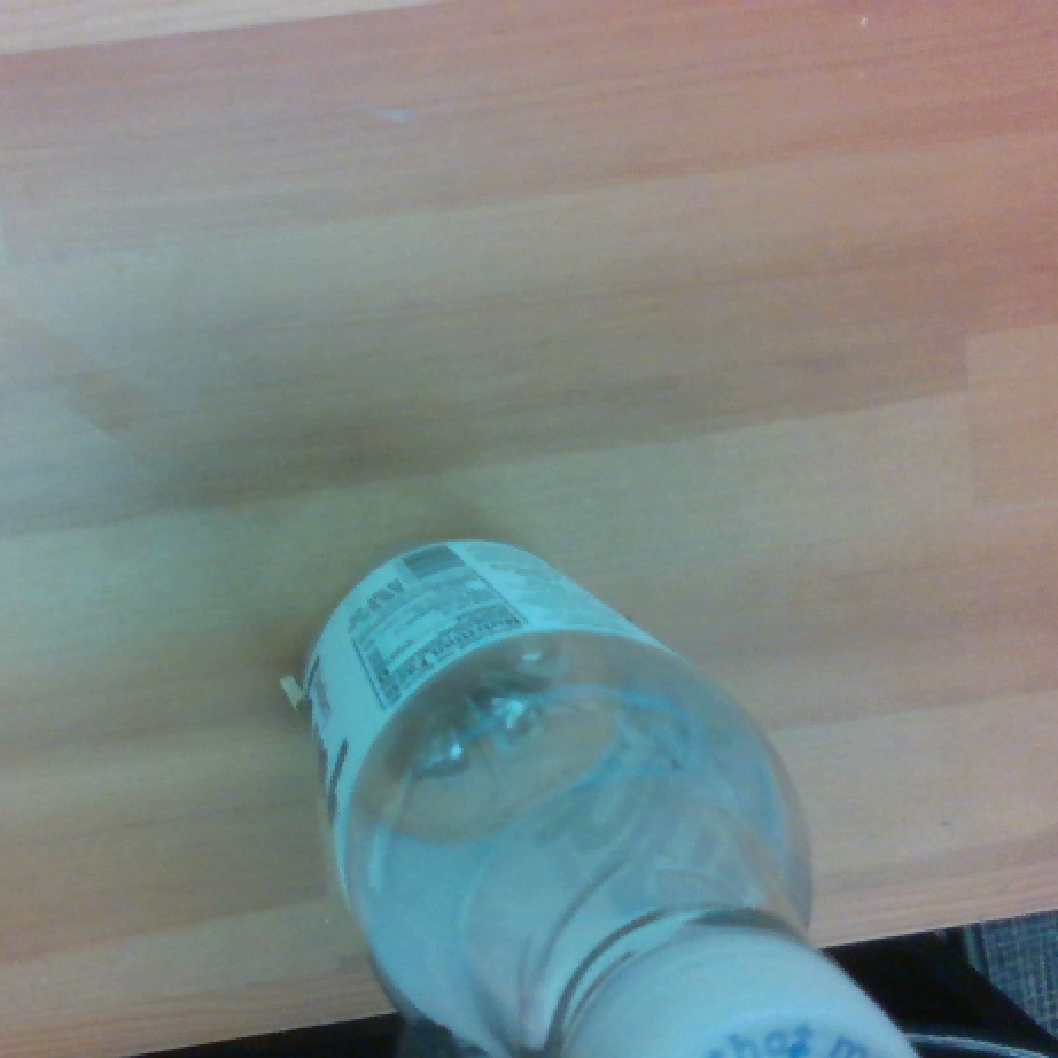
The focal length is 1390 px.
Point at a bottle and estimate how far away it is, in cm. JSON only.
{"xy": [556, 806], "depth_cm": 17.3}
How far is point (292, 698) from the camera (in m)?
0.31
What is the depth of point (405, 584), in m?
0.26
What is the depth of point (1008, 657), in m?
0.33
